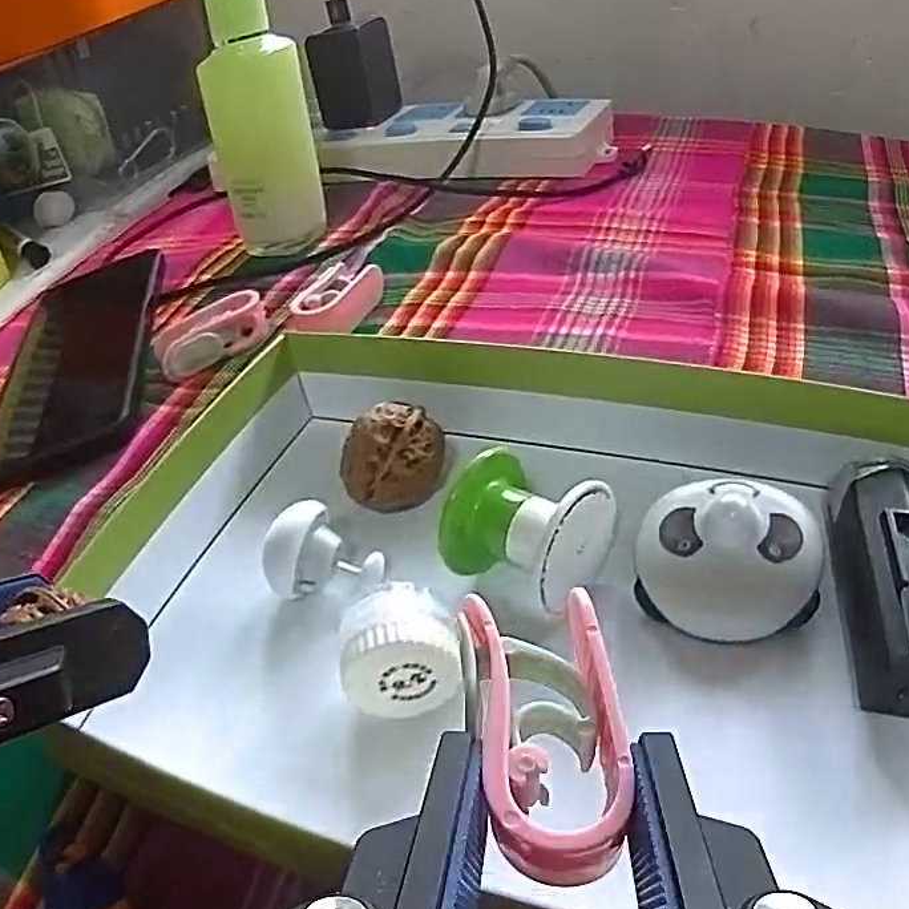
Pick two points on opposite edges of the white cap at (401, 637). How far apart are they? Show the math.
Physical size ≈ 3.1 cm
Edge pixels: (401, 582), (401, 718)
Apparent size = 718 - 582 = 136 px
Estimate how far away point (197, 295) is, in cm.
35.4
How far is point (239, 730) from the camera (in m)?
0.184
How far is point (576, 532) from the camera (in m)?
0.184
